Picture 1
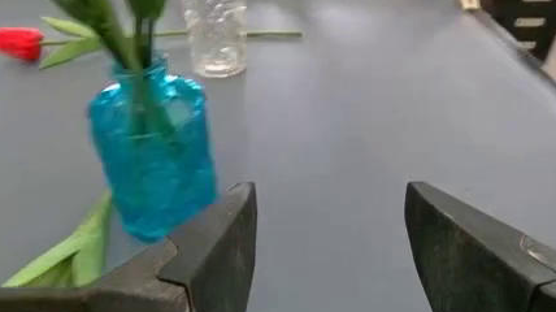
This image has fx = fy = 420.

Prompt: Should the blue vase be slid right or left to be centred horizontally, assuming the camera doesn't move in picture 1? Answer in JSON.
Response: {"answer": "right"}

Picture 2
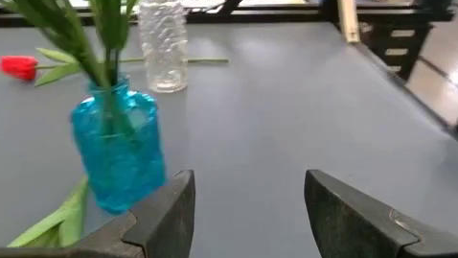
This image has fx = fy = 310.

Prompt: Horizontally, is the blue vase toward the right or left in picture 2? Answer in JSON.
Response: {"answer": "left"}

